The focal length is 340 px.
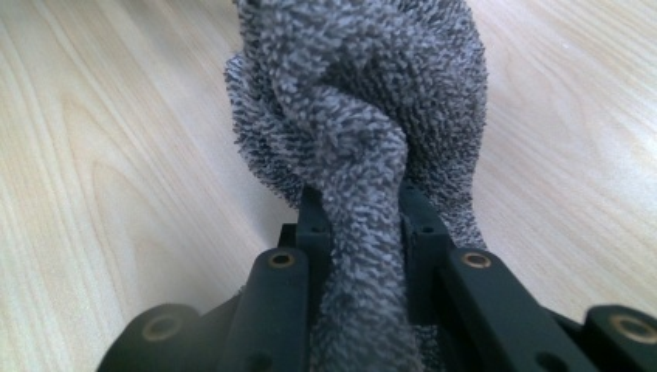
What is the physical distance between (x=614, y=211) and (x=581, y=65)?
0.073 meters

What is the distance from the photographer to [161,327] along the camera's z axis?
0.056 m

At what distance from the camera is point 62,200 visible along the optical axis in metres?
0.137

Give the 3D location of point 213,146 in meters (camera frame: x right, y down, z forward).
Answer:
(-0.050, -0.017, 0.146)

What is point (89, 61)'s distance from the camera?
0.549ft

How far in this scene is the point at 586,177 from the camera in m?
0.136

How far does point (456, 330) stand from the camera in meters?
0.062

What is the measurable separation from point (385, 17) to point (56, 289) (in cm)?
14.4

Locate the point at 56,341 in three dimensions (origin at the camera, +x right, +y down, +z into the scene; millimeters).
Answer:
(-94, 54, 116)

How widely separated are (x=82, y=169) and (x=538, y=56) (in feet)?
0.703

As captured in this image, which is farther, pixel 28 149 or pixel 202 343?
pixel 28 149

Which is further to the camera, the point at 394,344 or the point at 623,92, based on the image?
the point at 623,92

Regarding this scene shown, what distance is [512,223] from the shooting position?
129 mm

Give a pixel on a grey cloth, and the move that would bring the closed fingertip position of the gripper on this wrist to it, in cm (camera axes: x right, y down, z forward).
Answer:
(364,132), offset (0.0, -1.9, -3.4)

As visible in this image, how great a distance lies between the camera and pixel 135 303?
0.120 meters

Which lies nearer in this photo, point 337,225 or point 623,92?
point 337,225

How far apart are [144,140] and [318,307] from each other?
0.381ft

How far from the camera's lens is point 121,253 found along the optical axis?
12.8cm
